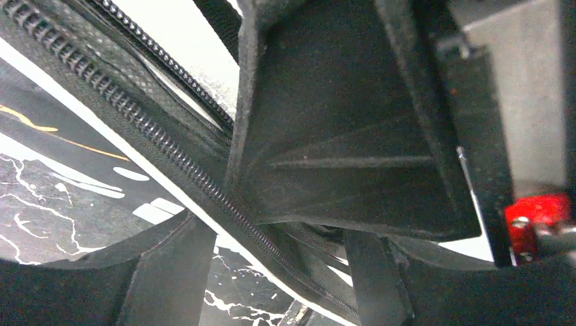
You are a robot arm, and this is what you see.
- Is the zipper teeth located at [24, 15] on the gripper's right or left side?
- Left.
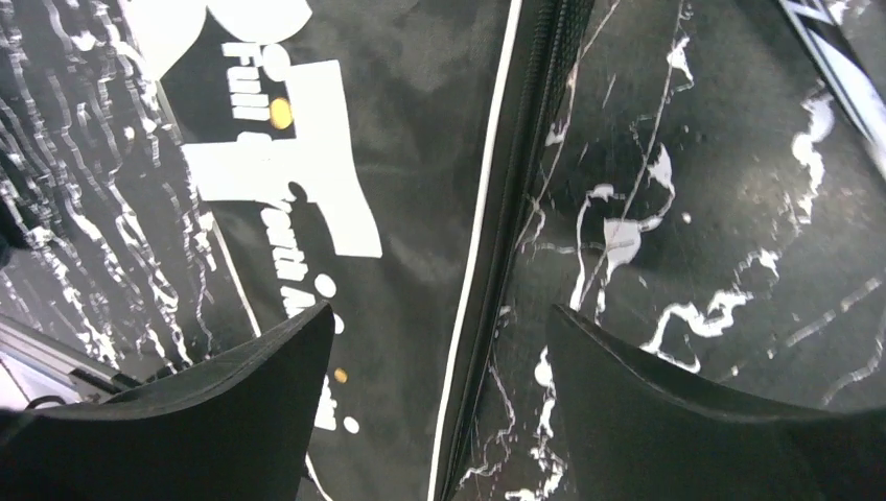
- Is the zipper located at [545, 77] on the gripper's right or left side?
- Right.
